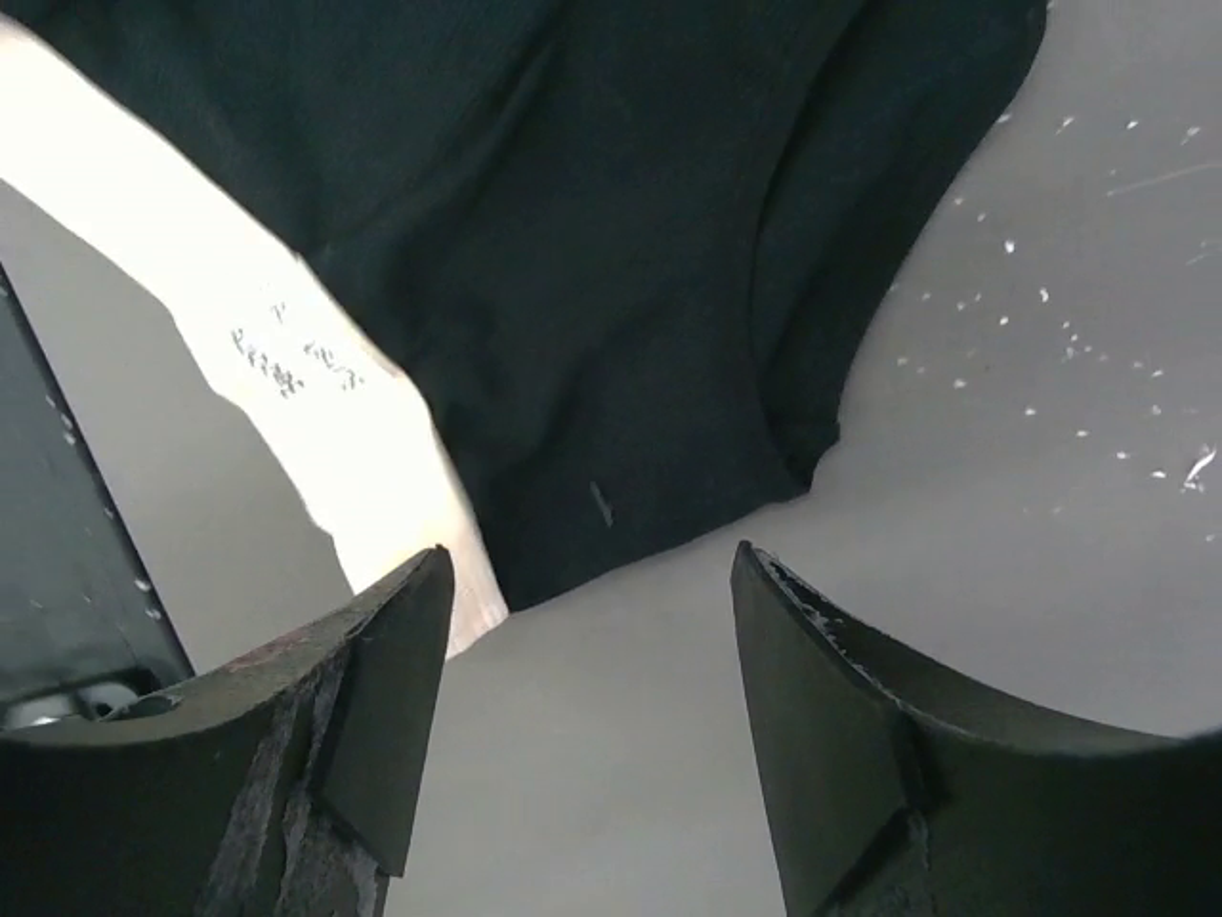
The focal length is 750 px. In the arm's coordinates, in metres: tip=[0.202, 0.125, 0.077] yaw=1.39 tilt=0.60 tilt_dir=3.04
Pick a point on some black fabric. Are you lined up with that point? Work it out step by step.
Black fabric: at (621, 224)
Where the gripper would land if lowered vertically: (608, 471)
Offset right in the image: about 0.003 m
Offset up in the image: about 0.068 m
Image right, in the arm's axes = (cos(yaw), sin(yaw)) = (cos(1.39), sin(1.39)) = (0.180, 0.984)
Image up, in the arm's axes = (-sin(yaw), cos(yaw)) = (-0.984, 0.180)
Move = offset right * image right + offset up * image up = 0.003 * (0.180, 0.984) + 0.068 * (-0.984, 0.180) = (-0.066, 0.015) m
Goal = tip + move = (0.202, 0.125) + (-0.066, 0.015) = (0.136, 0.140) m
Length of the move = sqrt((-0.066)^2 + 0.015^2) = 0.068 m
Lined up (within 0.02 m)? 0.068 >= 0.02, so no
